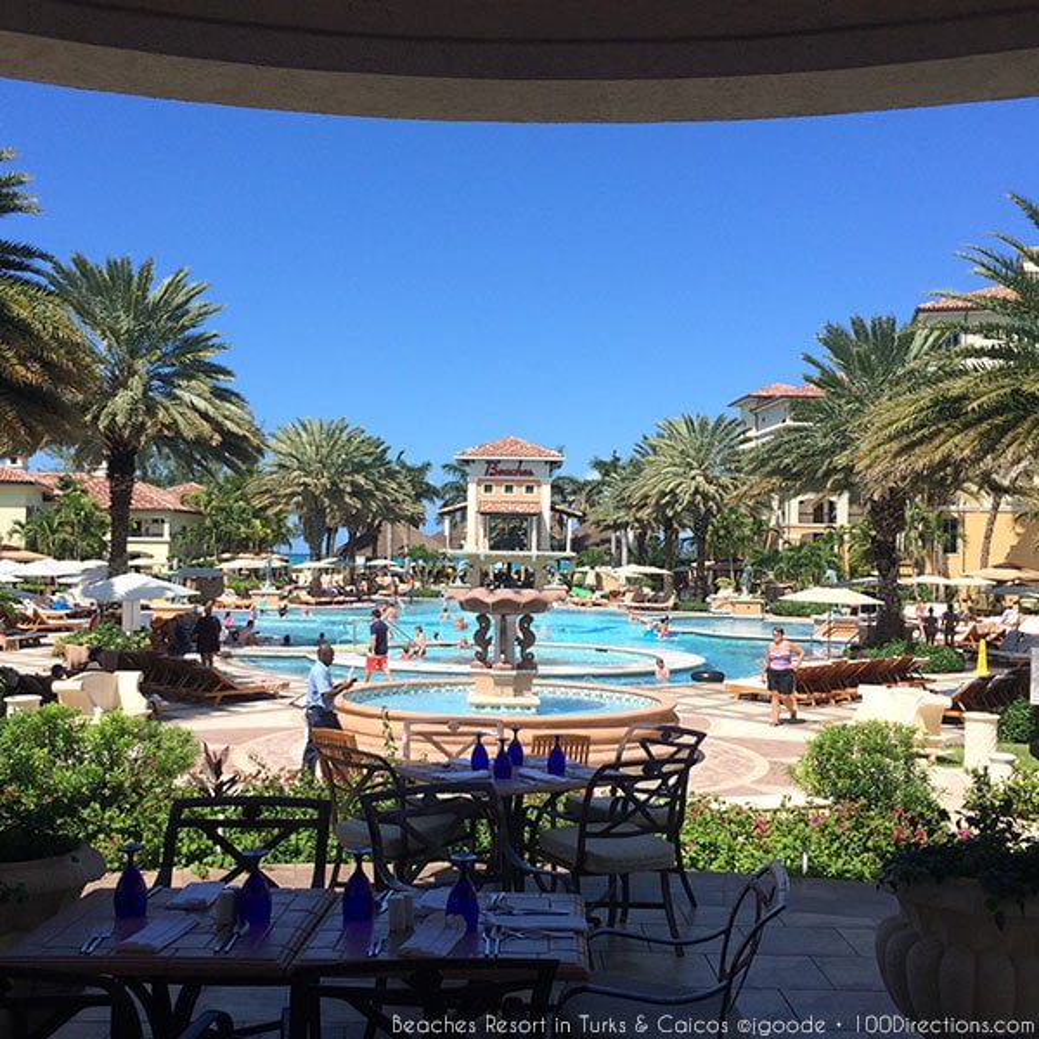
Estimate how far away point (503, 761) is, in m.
6.906
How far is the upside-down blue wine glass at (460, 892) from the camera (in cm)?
390.4
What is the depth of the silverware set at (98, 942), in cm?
382.6
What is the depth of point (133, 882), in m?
4.059
